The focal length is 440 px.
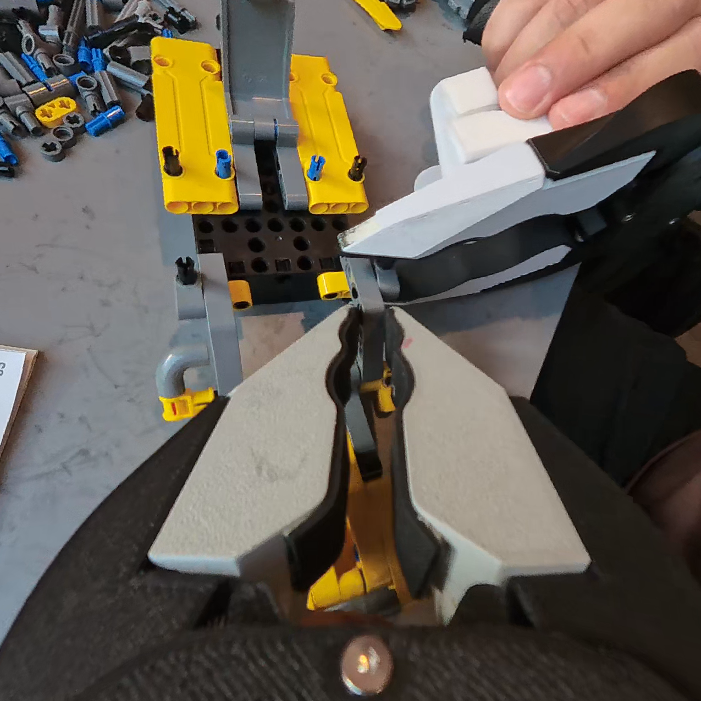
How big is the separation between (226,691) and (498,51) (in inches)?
8.37

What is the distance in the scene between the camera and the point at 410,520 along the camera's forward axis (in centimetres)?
7.0

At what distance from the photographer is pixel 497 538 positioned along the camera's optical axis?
66mm

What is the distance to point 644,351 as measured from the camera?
13.19 inches

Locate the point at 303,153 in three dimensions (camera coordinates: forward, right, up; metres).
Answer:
(0.166, -0.016, 0.073)

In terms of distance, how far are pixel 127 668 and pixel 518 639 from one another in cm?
4.5

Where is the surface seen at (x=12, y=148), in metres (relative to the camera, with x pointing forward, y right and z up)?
(0.175, -0.126, 0.076)

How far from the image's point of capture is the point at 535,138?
129mm

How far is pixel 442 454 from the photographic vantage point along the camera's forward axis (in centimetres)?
8.1

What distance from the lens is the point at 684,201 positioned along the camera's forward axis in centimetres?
17.0

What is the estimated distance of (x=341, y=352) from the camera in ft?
0.358

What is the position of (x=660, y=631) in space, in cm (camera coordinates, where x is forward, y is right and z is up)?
(5.4, 4.0, -3.6)

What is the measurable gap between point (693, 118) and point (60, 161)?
218 mm

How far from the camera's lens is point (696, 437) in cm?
29.9

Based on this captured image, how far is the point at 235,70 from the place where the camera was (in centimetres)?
15.6

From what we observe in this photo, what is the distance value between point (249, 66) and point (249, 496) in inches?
5.87
